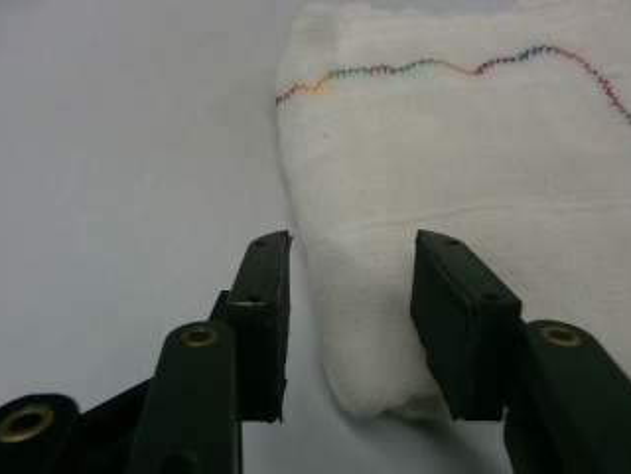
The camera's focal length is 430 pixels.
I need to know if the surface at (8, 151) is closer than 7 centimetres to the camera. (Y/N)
N
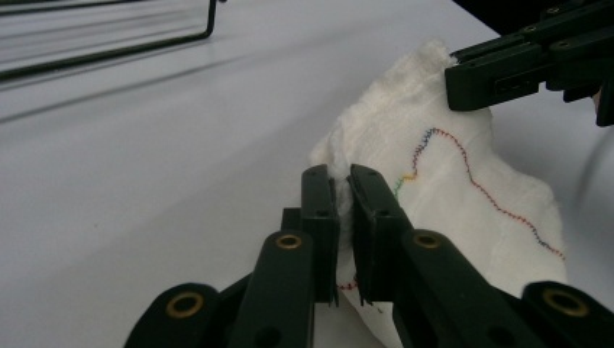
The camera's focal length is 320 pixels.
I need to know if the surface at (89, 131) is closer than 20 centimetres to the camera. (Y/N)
Y
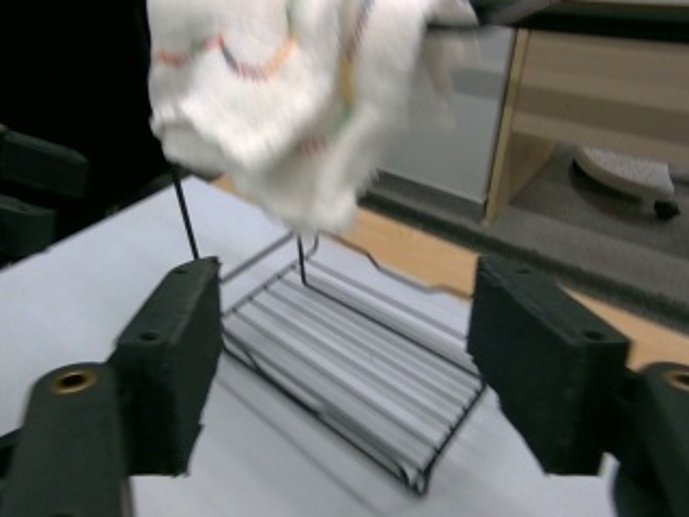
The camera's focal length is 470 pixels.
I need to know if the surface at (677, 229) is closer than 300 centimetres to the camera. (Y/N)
Y
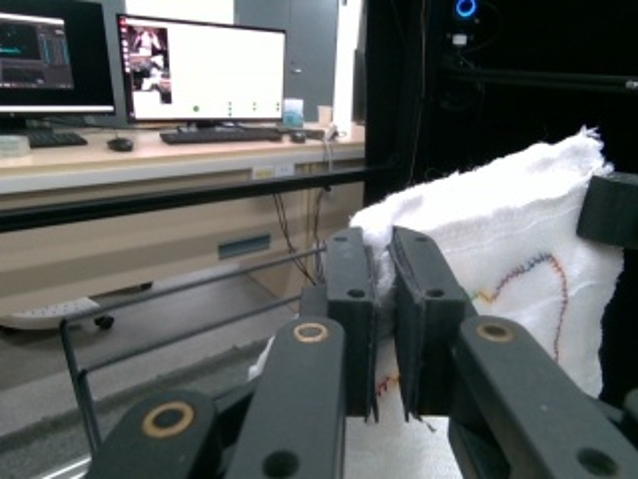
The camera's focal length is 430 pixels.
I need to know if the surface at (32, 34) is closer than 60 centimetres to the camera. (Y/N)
N
